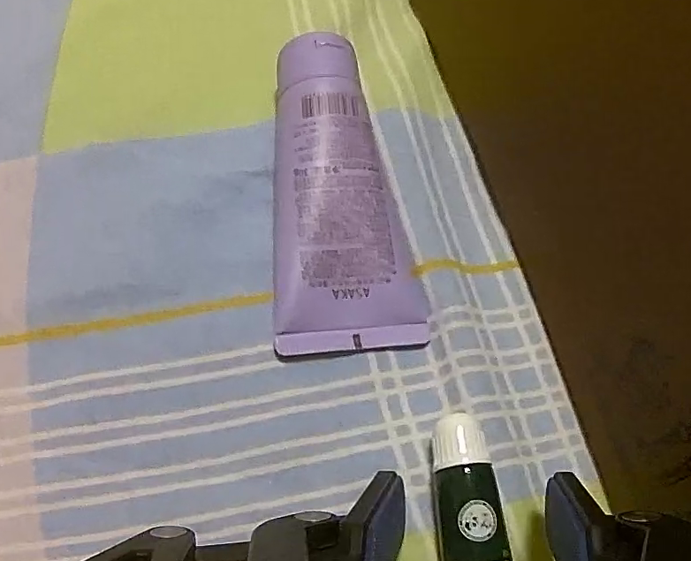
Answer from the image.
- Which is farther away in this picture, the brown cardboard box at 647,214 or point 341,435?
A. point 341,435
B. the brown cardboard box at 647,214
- A
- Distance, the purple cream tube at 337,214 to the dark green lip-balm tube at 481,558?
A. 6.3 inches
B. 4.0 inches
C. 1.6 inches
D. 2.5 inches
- B
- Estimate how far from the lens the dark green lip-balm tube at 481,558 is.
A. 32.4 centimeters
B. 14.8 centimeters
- B
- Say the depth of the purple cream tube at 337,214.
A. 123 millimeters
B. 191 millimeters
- B
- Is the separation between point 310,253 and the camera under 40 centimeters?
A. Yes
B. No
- A
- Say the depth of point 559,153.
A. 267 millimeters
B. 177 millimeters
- B
